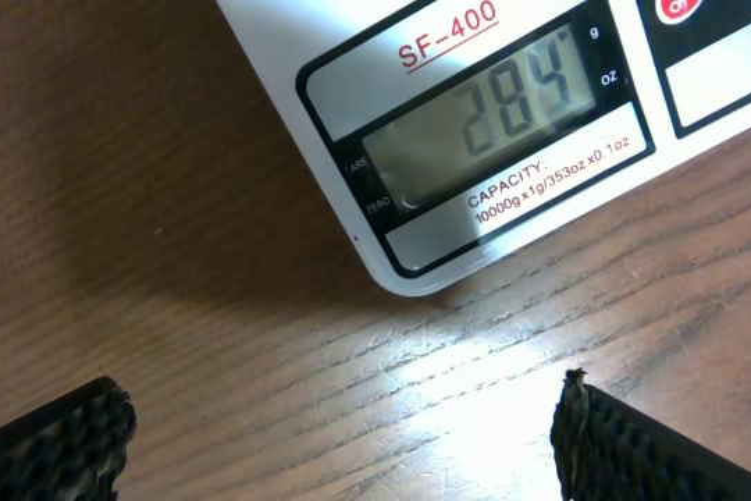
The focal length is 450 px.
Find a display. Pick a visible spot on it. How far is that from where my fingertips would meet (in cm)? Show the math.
Where the fingertips would meet: pixel (339, 411), depth ≈ 9.5 cm
Display: pixel (502, 110), depth ≈ 10.2 cm
Ahead = object depth − fingertip depth = 10.2 − 9.5 = 0.7 cm
Right of the fingertips ≈ 3.7 cm
Down from the fingertips ≈ -6.6 cm
Total distance = √(ahead² + right² + down²) = √(0.7² + 3.7² + (-6.6)²) = 7.6 cm
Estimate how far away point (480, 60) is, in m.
0.10
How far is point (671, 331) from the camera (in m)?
0.13
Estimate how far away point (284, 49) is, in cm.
9.6
